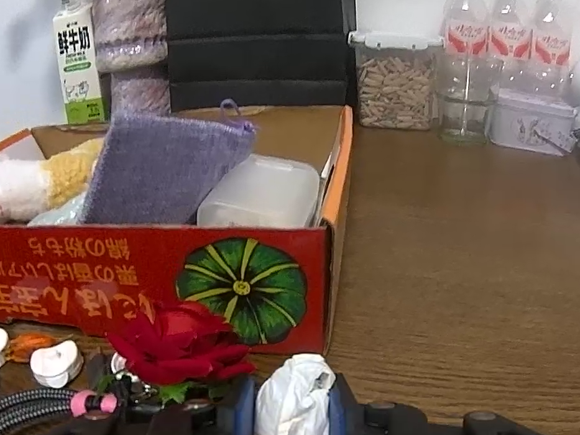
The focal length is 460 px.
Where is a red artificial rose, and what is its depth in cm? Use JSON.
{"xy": [175, 343], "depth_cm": 17.5}
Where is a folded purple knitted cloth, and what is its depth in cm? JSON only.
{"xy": [171, 171], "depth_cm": 22.5}
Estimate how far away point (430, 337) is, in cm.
23.1
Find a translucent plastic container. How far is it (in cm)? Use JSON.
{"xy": [261, 191], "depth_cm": 29.3}
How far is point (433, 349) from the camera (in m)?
0.223
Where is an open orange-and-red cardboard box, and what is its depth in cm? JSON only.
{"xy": [102, 278], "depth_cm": 21.0}
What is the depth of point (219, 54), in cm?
57.4
